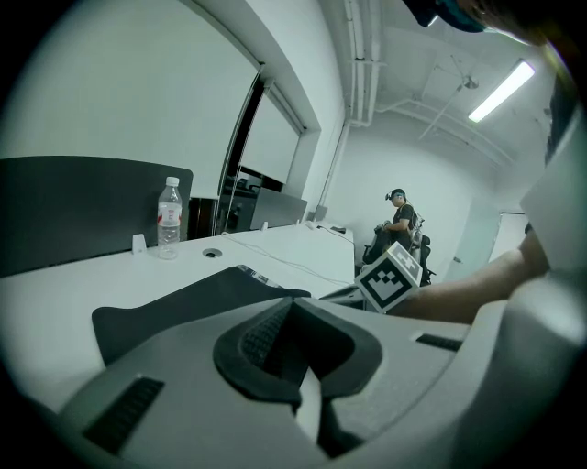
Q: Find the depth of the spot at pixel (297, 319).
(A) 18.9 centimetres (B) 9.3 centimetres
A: B
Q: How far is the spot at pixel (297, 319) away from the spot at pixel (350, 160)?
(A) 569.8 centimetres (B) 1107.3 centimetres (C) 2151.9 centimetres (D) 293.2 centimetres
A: D
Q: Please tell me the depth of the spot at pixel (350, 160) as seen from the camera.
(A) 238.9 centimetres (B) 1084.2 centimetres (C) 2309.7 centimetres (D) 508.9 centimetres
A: A
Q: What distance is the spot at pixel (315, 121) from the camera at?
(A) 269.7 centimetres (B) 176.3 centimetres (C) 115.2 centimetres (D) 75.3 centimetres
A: C
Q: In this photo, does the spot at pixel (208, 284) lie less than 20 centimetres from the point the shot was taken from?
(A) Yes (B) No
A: B
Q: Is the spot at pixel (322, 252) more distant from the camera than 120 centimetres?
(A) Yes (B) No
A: B
